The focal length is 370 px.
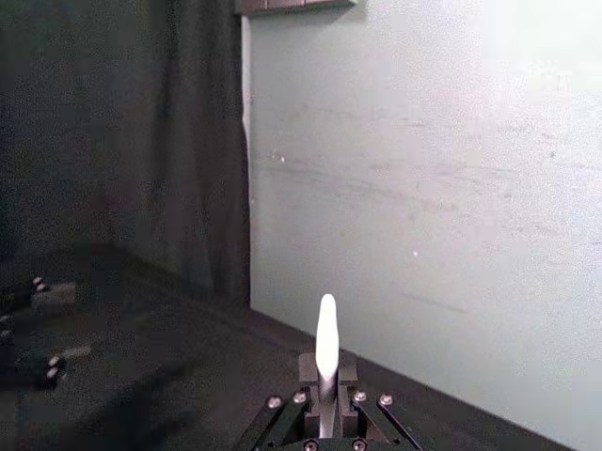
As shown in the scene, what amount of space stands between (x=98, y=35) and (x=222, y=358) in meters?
0.625

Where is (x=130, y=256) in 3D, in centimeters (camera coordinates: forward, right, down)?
(74.5, -34.3, 6.2)

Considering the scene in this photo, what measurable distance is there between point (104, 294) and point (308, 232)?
17.05 inches

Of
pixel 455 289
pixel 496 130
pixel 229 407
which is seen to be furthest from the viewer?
pixel 455 289

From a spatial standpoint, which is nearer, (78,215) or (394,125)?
(394,125)

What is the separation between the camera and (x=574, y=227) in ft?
1.858

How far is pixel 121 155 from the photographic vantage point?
770 mm

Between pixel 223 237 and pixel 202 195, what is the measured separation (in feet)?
0.368

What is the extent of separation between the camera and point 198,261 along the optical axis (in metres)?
0.926

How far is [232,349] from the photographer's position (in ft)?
1.548

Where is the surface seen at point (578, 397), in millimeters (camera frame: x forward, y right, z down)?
(621, 469, 290)

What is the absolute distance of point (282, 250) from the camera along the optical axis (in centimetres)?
90.8

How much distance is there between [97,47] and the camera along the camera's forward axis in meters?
0.681

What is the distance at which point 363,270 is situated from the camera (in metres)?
0.793

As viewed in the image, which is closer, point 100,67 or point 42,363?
point 42,363

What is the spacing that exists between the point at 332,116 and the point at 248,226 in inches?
13.35

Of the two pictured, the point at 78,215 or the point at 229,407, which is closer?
the point at 229,407

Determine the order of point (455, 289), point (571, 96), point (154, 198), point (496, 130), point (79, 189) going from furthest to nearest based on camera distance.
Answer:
point (154, 198) → point (79, 189) → point (455, 289) → point (496, 130) → point (571, 96)

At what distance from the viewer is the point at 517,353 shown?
65.7cm

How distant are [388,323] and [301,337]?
1.154 ft

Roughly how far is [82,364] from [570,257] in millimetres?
708

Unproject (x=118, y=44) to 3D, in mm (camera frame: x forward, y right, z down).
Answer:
(701, -347, -348)

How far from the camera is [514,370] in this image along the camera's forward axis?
0.667 m
